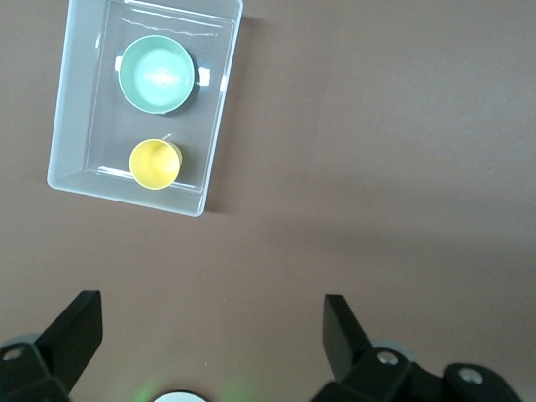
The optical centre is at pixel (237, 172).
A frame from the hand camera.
Measured from the camera, what are the coordinates of the yellow cup along x right, y up, z backward? Please use inches.
(-5.3, 0.9, -24.1)
